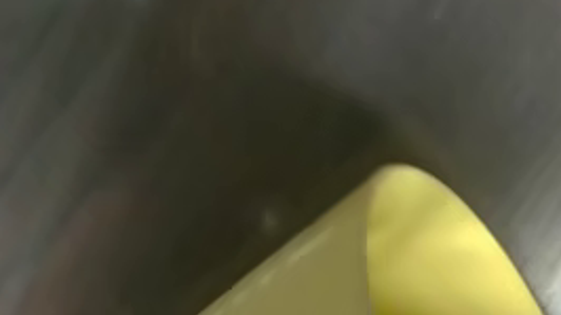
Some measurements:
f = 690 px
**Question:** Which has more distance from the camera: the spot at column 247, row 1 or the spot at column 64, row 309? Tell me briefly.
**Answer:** I think the spot at column 64, row 309.

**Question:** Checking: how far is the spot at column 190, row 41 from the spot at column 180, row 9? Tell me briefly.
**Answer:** 0.7 cm

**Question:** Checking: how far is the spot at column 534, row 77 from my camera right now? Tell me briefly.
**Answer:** I'd say 14.0 cm.

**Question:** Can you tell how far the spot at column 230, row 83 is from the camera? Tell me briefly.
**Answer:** About 15.8 cm.

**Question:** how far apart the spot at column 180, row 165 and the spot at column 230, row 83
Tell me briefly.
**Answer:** Best guess: 2.3 cm.

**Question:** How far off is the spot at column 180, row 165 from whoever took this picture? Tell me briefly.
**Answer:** Approximately 16.5 cm.

